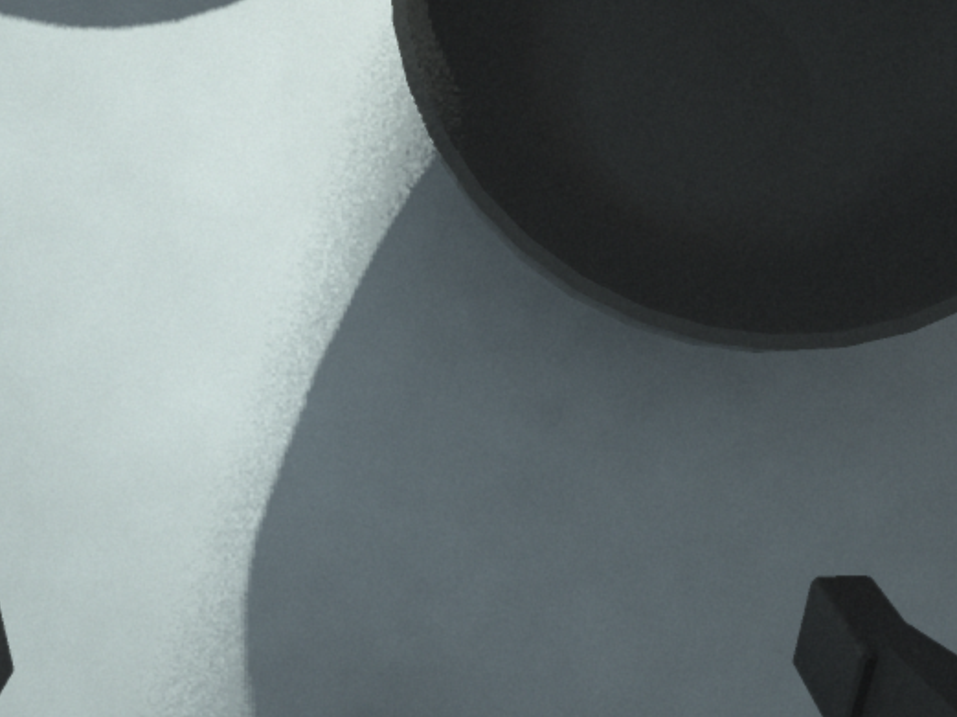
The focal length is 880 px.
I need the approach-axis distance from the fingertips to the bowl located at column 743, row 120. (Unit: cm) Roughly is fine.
13 cm
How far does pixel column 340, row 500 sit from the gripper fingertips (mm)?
95 mm
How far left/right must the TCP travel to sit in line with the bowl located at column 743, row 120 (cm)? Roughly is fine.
Right: 8 cm
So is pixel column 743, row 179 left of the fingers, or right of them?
Right
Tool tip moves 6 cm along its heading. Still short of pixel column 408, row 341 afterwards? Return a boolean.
True
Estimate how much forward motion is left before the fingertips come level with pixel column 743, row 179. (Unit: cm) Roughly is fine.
12 cm
